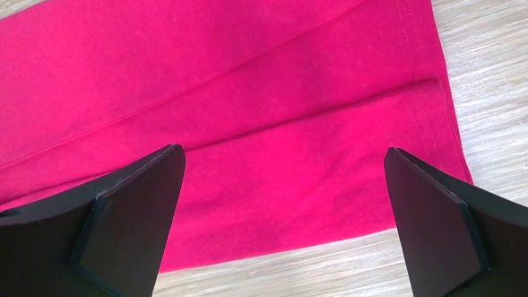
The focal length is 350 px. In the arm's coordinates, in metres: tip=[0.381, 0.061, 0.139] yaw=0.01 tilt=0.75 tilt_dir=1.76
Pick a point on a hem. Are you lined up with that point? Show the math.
Hem: at (408, 6)
Where the gripper would land if it went straight down: (309, 116)
Offset right in the picture ≈ 0.069 m
Offset up in the picture ≈ 0.079 m
Picture right, in the arm's axes = (cos(yaw), sin(yaw)) = (cos(0.01), sin(0.01)) = (1.000, 0.010)
Picture up, in the arm's axes = (-sin(yaw), cos(yaw)) = (-0.010, 1.000)
Move = offset right × picture right + offset up × picture up = 0.069 × (1.000, 0.010) + 0.079 × (-0.010, 1.000) = (0.068, 0.080) m
Goal = tip + move = (0.381, 0.061) + (0.068, 0.080) = (0.449, 0.141) m
Length of the move = √(0.068² + 0.080²) = 0.105 m
Lined up (within 0.02 m)? 0.105 ≥ 0.02, so no
